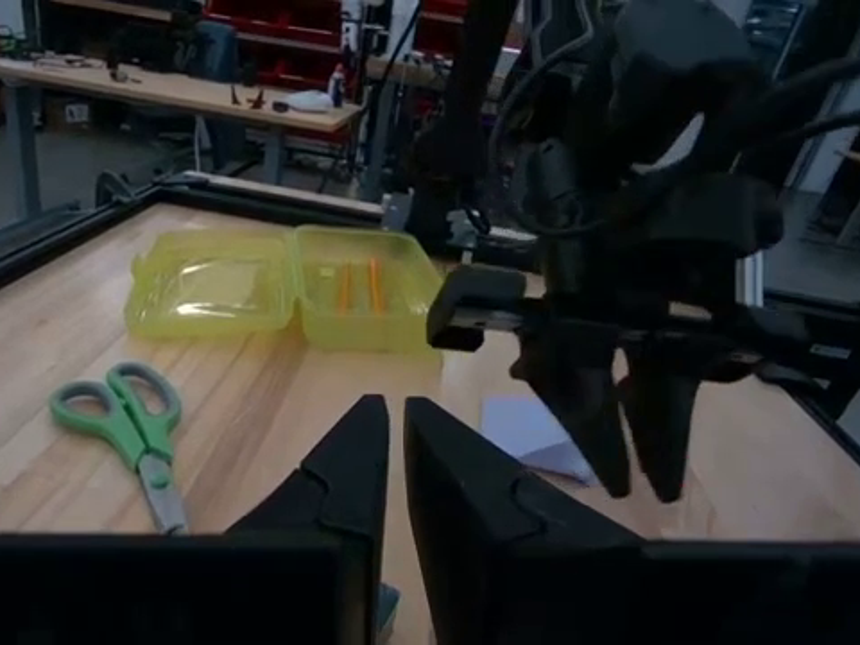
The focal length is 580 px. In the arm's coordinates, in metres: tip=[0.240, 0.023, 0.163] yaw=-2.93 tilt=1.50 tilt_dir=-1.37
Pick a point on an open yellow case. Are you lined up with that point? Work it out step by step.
Open yellow case: at (292, 285)
Where the gripper would land if lowered vertically: below the picture
Offset right in the picture: about -0.048 m
Offset up in the picture: about 0.419 m
Picture right, in the arm's axes = (cos(yaw), sin(yaw)) = (cos(-2.93), sin(-2.93)) = (-0.978, -0.210)
Picture up, in the arm's axes = (-sin(yaw), cos(yaw)) = (0.210, -0.978)
Move = offset right * picture right + offset up * picture up = -0.048 * (-0.978, -0.210) + 0.419 * (0.210, -0.978) = (0.135, -0.400) m
Target = tip + move = (0.240, 0.023) + (0.135, -0.400) = (0.375, -0.377) m
Distance to move = sqrt(0.135^2 + (-0.400)^2) = 0.422 m
Lined up (within 0.02 m)? 0.422 >= 0.02, so no
